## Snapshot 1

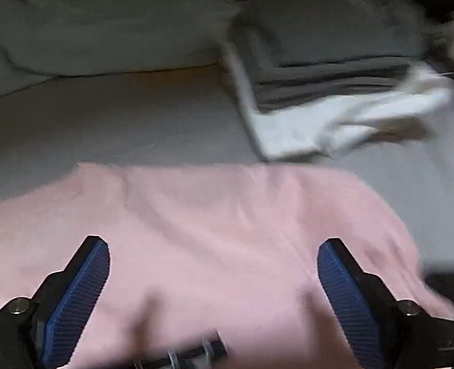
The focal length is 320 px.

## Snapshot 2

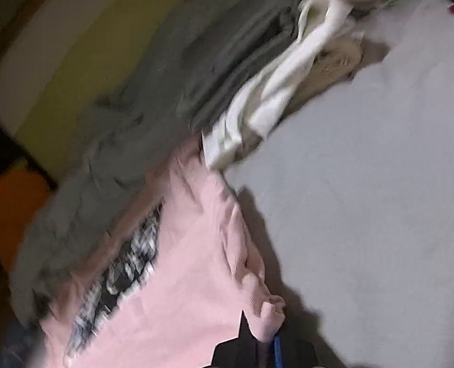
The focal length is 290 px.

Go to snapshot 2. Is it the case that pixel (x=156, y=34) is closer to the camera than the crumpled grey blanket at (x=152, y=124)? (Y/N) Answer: N
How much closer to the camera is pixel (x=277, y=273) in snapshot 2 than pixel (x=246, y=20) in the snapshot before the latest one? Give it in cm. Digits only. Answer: 15.5
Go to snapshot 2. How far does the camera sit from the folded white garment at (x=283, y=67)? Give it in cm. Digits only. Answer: 23.7
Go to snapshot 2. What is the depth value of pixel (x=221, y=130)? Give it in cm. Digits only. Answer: 28.5
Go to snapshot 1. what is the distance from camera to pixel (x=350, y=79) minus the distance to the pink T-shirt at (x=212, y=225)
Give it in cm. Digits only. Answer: 4.1
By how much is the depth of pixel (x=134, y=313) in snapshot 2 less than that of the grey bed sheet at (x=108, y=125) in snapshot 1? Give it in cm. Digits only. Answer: 9.2
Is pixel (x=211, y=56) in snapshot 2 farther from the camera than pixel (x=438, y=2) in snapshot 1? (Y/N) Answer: N
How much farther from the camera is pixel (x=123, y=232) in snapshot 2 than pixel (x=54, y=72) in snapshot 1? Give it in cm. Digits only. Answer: 7.9
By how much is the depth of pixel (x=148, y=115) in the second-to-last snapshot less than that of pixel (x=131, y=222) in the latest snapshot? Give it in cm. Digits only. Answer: 13.6
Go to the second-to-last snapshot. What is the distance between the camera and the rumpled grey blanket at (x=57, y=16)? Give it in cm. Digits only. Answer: 37.8
